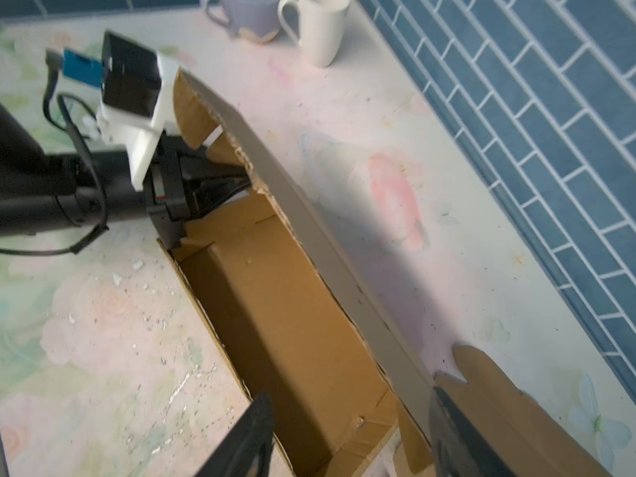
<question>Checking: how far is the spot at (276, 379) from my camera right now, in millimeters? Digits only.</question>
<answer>305</answer>
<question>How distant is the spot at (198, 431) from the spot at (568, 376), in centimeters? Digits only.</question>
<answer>52.5</answer>
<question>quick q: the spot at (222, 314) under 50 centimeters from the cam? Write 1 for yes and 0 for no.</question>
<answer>1</answer>
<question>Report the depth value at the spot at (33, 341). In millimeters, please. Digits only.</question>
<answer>312</answer>
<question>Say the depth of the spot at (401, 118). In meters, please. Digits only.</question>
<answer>0.520</answer>
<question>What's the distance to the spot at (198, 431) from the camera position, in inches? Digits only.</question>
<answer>11.7</answer>
